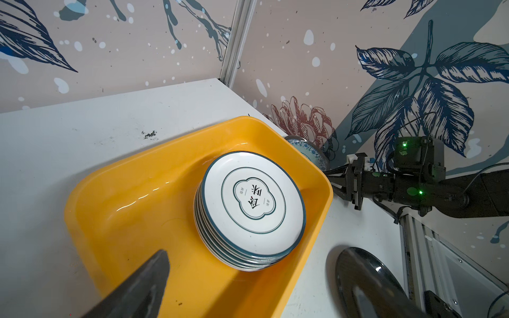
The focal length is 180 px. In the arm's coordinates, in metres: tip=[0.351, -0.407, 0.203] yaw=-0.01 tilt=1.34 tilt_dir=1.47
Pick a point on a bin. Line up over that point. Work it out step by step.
Bin: pixel (124, 220)
Where the gripper would land: below the image
Error right in the image ~ -0.123 m
Error up in the image ~ 0.093 m
Image right, in the arm's axes = (cos(yaw), sin(yaw)) = (cos(-0.01), sin(-0.01)) = (1.000, -0.010)
Image up, in the arm's axes = (-sin(yaw), cos(yaw)) = (0.010, 1.000)
Move = error right * image right + error up * image up = -0.123 * (1.000, -0.010) + 0.093 * (0.010, 1.000) = (-0.122, 0.094) m
Goal = tip + move = (0.351, -0.407) + (-0.122, 0.094) = (0.229, -0.313) m
Length of the move = sqrt((-0.122)**2 + 0.094**2) = 0.154 m
Lined up already (within 0.02 m)? 0.154 >= 0.02, so no
